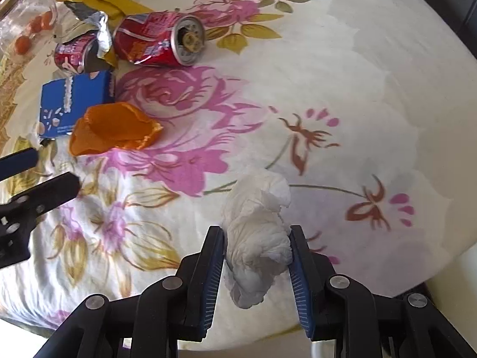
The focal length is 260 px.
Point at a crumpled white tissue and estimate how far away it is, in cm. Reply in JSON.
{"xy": [256, 242], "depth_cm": 11.0}
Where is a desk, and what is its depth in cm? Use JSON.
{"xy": [403, 89], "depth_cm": 19.1}
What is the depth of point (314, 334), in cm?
6.3
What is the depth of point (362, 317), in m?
0.058
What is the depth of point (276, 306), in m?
0.148
